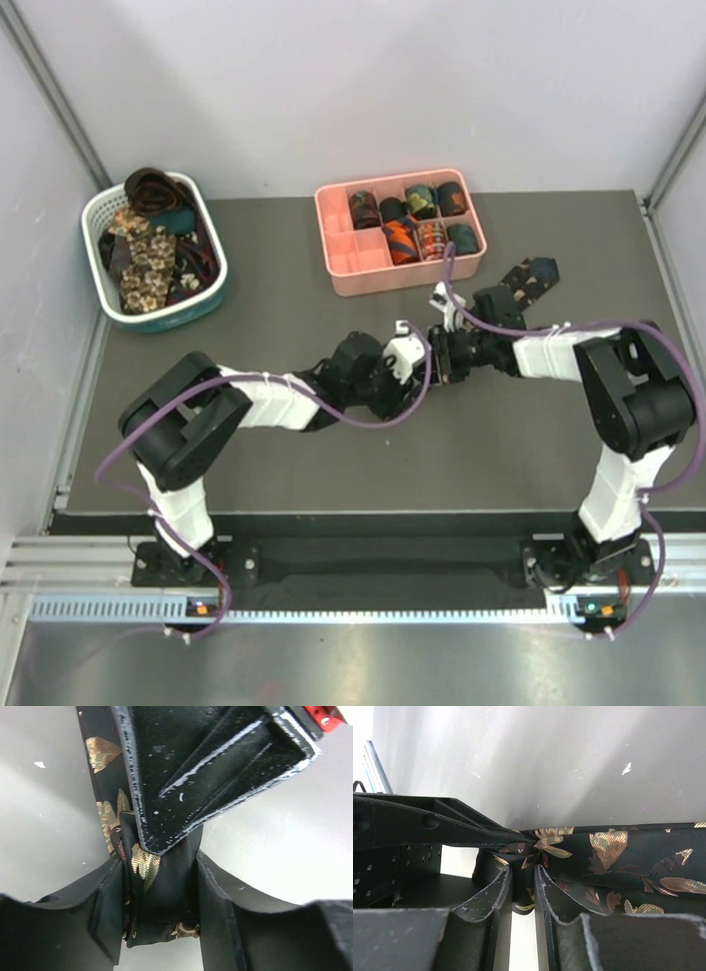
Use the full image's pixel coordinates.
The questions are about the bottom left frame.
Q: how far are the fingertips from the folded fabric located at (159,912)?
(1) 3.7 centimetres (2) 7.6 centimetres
1
